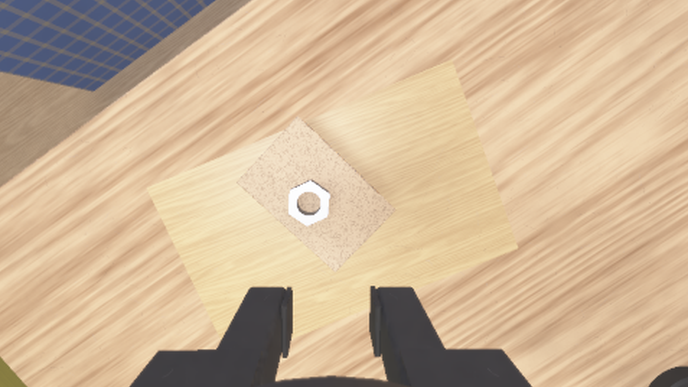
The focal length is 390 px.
Q1. fingertips to point x=306, y=71, forward component along the gripper's pointing direction only?
A1. Around 29.9 cm forward.

Q2. Estimate the camera's range to the nut seen at x=305, y=214.
A2. 31.7 cm.

Q3. How should I move, left or right, to get my gripper in line with point x=455, y=276?
A3. It's right for point x=455, y=276.

Q4. For this image, determine the depth of the box seen at x=329, y=172.
A4. The box seen at x=329, y=172 sits about 32.6 cm away.

